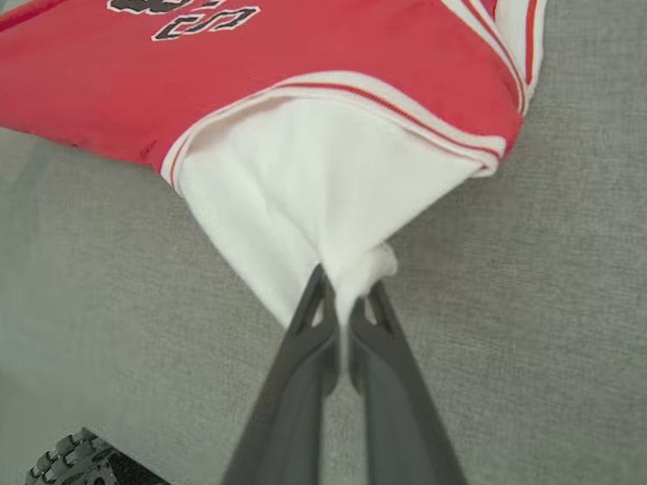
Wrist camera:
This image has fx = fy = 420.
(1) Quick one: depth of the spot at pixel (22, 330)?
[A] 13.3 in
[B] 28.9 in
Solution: A
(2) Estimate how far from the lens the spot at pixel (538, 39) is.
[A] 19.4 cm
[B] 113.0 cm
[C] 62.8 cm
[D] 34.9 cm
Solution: A
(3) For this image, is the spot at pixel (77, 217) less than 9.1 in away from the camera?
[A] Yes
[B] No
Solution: B
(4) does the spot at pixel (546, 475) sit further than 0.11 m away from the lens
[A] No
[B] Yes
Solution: B
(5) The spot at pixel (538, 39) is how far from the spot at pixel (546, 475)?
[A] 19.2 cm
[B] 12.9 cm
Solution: A
